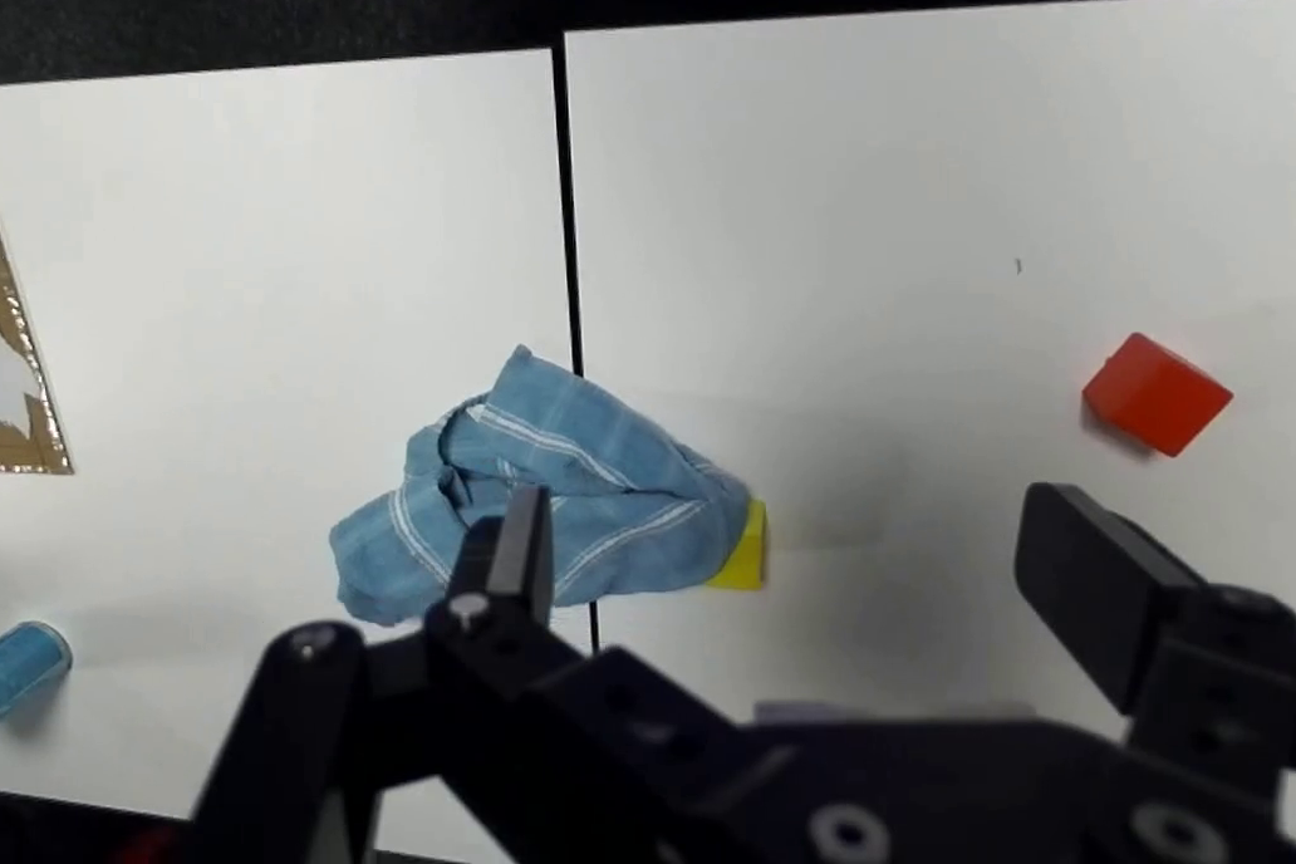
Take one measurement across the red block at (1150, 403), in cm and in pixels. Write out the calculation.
Real size ≈ 5.8 cm
Opposite edges: (1125, 441), (1182, 357)
Apparent size = √((1182 − 1125)² + (441 − 357)²) = 102 px
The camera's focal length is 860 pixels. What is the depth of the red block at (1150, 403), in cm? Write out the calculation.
Distance from the camera = focal length × real size / apparent size = 860 × 5.8 / 102 = 48.9 cm
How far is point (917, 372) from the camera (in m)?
0.582
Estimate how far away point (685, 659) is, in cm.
70.8
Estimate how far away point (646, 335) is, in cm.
61.4
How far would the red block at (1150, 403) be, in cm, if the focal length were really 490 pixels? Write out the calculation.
Distance from the camera = focal length × real size / apparent size = 490 × 5.8 / 102 = 27.9 cm
